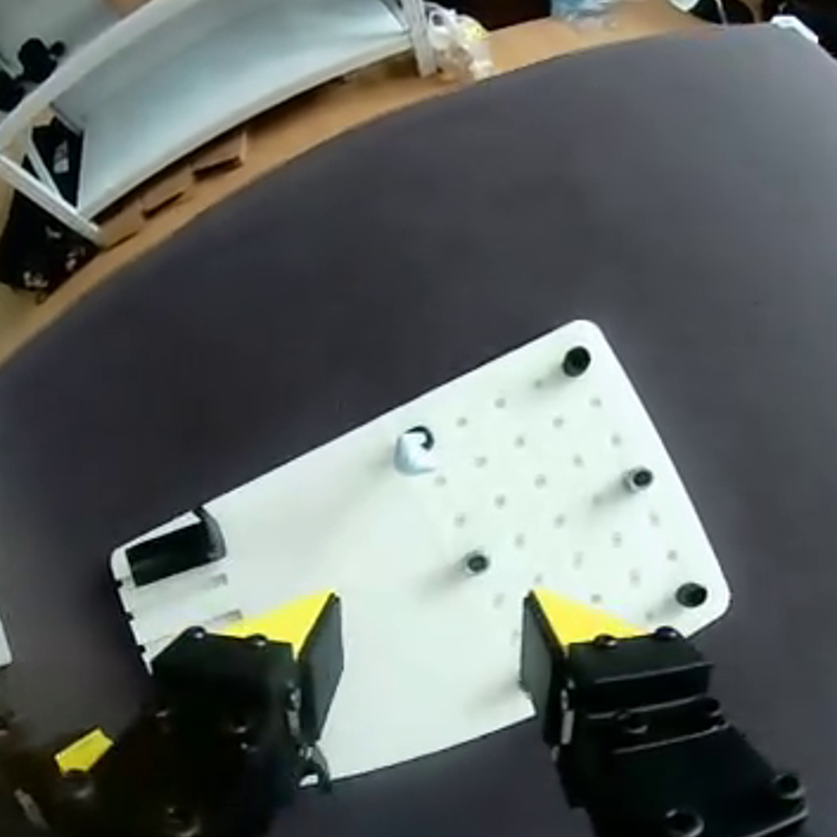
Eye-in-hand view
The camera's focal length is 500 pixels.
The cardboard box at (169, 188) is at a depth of 119.4cm.
